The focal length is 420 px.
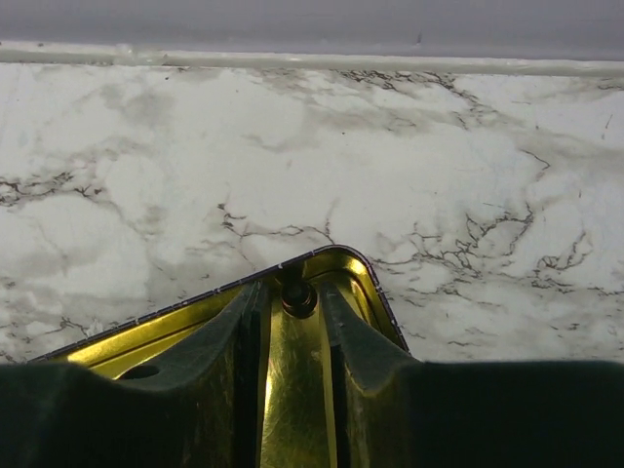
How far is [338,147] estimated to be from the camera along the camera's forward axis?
0.697ft

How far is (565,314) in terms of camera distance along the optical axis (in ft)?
0.61

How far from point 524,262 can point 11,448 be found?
0.657ft

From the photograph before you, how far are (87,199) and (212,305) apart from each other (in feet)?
0.30

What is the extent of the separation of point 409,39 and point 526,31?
5.8 cm

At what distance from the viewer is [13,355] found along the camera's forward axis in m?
0.20

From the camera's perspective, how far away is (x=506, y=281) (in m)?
0.19

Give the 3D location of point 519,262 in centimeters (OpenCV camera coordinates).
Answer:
(9.4, 1.3, 19.2)

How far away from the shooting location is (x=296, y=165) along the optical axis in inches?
8.33

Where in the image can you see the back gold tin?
(186, 305)

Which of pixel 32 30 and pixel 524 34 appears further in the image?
pixel 32 30

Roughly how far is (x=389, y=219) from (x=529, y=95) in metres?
0.10

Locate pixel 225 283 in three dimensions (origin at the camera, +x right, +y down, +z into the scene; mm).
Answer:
(-41, 23, 198)

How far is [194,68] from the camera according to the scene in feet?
0.76

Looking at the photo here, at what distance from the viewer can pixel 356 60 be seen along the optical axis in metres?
0.23

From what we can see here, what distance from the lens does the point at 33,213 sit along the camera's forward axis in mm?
214

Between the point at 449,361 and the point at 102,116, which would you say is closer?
the point at 449,361

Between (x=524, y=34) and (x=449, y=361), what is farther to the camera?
(x=524, y=34)
